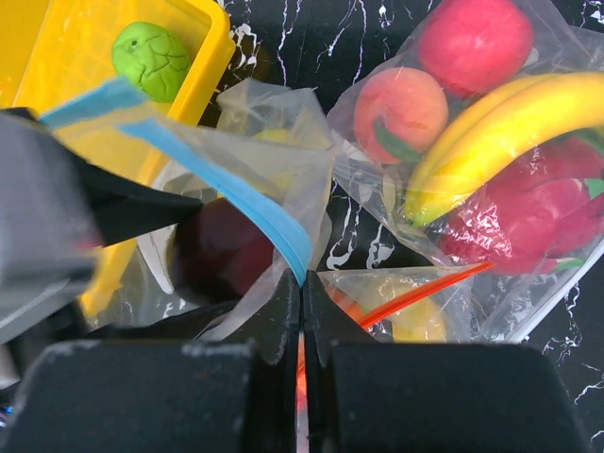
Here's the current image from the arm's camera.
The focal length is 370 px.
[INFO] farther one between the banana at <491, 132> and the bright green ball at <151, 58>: the bright green ball
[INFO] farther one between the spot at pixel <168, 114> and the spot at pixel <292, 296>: the spot at pixel <168, 114>
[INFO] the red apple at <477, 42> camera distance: 26 centimetres
